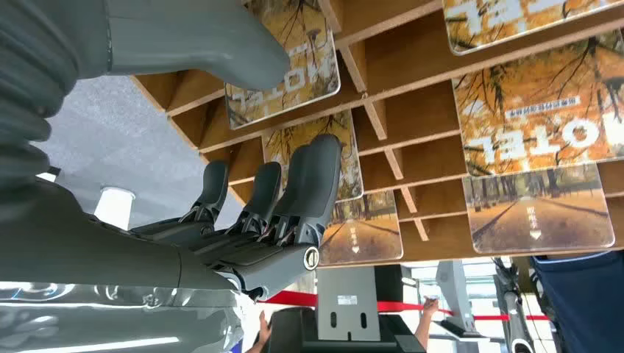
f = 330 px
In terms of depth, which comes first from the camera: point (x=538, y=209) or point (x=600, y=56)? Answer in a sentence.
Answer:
Checking point (x=538, y=209) against point (x=600, y=56), the one with less depth is point (x=600, y=56).
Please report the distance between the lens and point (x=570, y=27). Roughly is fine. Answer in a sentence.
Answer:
From where the picture was taken, point (x=570, y=27) is about 111 mm away.
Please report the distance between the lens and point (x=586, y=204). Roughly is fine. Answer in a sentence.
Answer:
Relative to the camera, point (x=586, y=204) sits at a depth of 159 mm.
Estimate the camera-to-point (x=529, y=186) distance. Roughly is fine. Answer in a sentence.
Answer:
The z-distance from the camera to point (x=529, y=186) is 170 mm.
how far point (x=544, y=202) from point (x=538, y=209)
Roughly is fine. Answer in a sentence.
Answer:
The actual distance between point (x=544, y=202) and point (x=538, y=209) is close to 5 mm.
